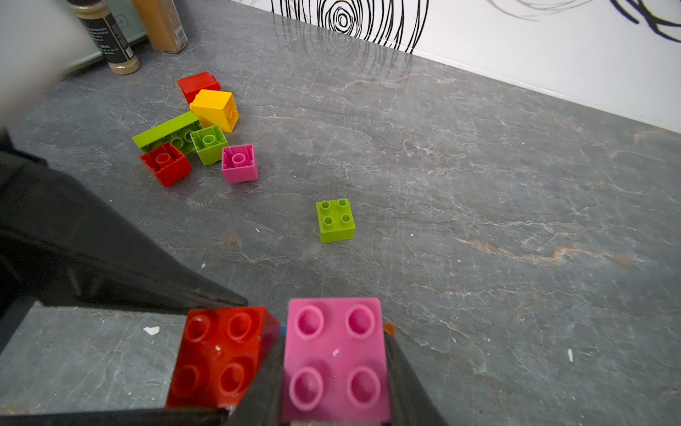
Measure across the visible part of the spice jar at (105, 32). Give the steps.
Real size ≈ 3.8 cm
Edges: (93, 41), (118, 24)
Size in pixels = √((118 - 93)² + (41 - 24)²) = 30 px
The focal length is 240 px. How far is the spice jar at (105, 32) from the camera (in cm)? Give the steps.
Depth = focal length × real size / size in pixels = 240 × 3.8 / 30 = 30.4 cm
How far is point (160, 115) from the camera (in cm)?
31.0
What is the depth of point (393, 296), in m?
0.203
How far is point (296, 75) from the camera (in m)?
0.376
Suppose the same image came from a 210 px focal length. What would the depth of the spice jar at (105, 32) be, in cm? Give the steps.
Depth = focal length × real size / size in pixels = 210 × 3.8 / 30 = 26.6 cm
